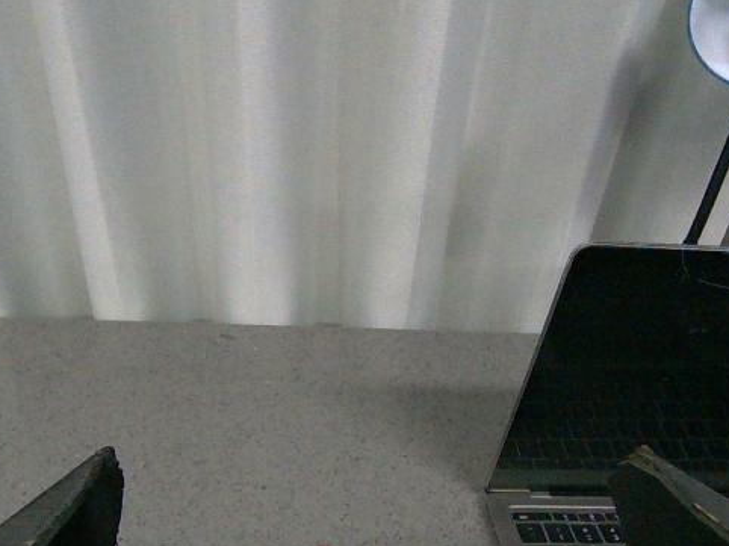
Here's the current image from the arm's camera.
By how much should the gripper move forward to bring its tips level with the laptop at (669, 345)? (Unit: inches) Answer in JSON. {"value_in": 8.5}
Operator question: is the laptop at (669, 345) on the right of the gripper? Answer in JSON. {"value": true}
